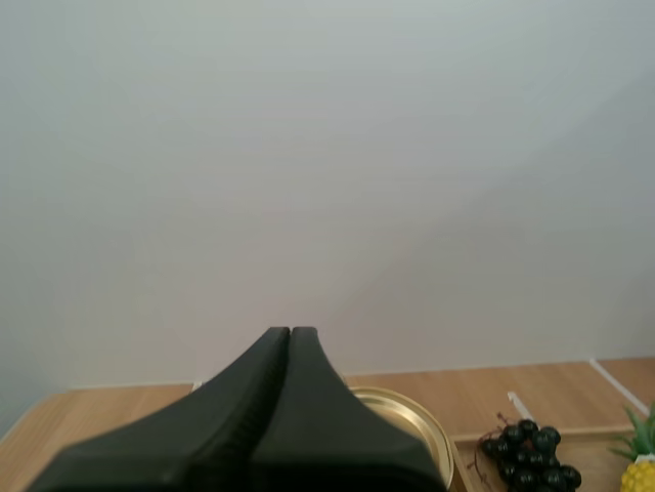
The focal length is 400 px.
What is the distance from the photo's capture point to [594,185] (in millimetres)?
510

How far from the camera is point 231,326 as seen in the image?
0.56 meters

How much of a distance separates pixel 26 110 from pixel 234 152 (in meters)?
0.22

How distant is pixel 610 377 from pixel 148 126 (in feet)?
2.14

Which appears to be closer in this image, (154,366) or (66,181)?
(66,181)

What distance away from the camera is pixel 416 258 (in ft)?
1.76

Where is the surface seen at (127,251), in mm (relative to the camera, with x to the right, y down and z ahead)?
(-260, 10, 496)

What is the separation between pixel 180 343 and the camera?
0.57 metres

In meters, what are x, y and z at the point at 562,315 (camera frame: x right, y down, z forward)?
(0.348, 0.110, 0.603)

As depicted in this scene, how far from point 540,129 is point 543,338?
1.090 ft

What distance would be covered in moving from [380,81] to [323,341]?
0.36 metres

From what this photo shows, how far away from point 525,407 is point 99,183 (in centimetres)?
57.1

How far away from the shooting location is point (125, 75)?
0.41m

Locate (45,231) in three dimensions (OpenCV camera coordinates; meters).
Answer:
(-0.348, -0.015, 0.474)

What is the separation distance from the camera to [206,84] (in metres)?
0.42

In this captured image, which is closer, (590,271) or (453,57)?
(453,57)

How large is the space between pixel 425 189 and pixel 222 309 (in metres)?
0.32

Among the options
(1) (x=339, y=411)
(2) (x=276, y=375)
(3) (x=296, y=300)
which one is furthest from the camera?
(3) (x=296, y=300)

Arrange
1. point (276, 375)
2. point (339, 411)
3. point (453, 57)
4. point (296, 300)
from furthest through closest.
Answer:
1. point (296, 300)
2. point (453, 57)
3. point (276, 375)
4. point (339, 411)

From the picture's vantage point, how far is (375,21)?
16.01 inches

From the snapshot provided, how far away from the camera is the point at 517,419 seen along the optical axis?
464 mm

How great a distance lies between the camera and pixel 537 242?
54.2 centimetres

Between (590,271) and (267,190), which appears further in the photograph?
(590,271)
